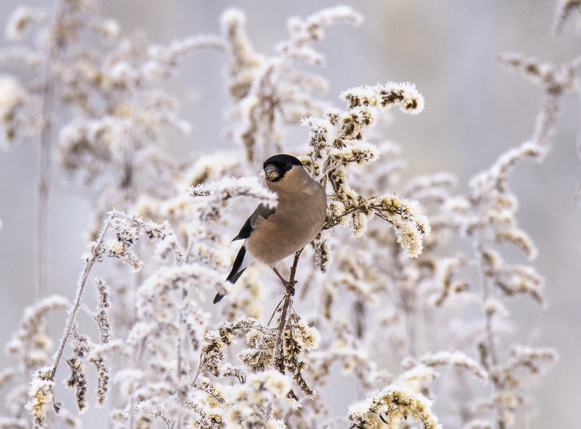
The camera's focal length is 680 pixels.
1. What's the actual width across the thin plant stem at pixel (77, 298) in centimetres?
0.5 cm.
